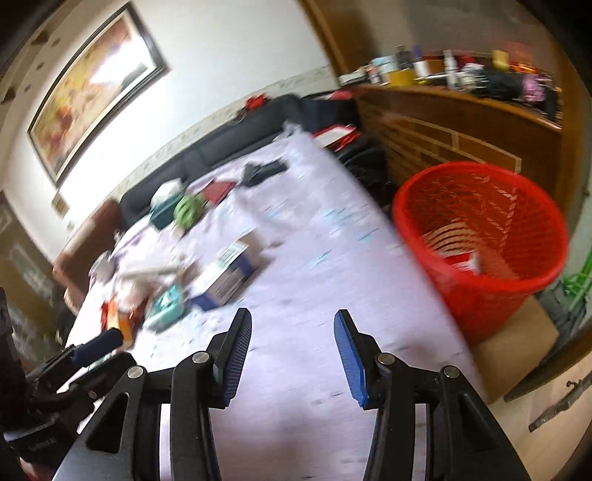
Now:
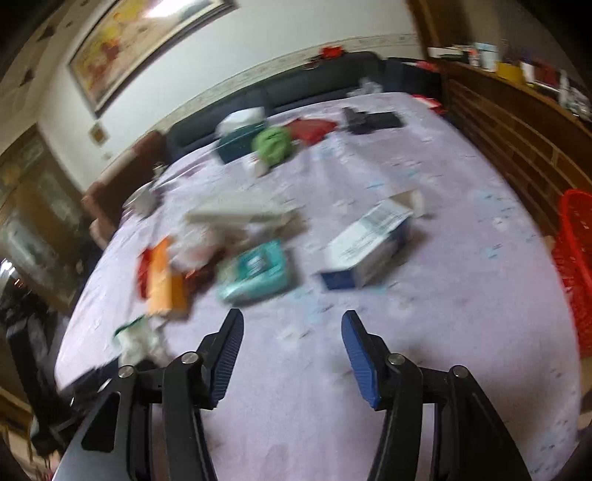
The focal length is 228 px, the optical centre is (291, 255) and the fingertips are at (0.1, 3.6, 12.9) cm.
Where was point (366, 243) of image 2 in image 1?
[214, 276]
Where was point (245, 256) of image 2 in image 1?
[158, 298]
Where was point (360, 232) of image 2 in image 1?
[214, 269]
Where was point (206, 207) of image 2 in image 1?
[132, 269]
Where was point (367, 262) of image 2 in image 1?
[215, 289]
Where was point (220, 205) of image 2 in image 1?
[139, 266]
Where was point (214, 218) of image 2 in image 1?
[136, 276]
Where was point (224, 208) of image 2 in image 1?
[141, 268]
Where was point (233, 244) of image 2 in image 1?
[153, 291]
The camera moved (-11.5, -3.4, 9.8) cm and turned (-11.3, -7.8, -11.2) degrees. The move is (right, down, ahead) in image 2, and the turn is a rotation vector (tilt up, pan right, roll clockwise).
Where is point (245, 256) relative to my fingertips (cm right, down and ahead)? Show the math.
Match in image 1: (158, 298)
Lens distortion: too large to triangulate
Estimated depth ≈ 23.5 cm
Right of the camera ≈ -4.9 cm
Down from the camera ≈ 0.1 cm
From the fingertips = (right, down, depth) - fingertips = (-4.9, 0.1, 23.5) - (0.1, 3.6, 12.9) = (-5.0, -3.5, 10.6) cm
Is that point where the fingertips would close? no
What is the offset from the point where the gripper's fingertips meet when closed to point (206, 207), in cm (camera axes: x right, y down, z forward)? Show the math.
Match in image 1: (132, 269)
Lens distortion: too large to triangulate
Estimated depth ≈ 22.5 cm
Right of the camera ≈ -9.0 cm
Down from the camera ≈ -5.1 cm
From the fingertips = (right, down, depth) - fingertips = (-9.0, -5.1, 22.5) - (0.1, 3.6, 12.9) = (-9.1, -8.7, 9.6) cm
Is that point where the fingertips would close? no
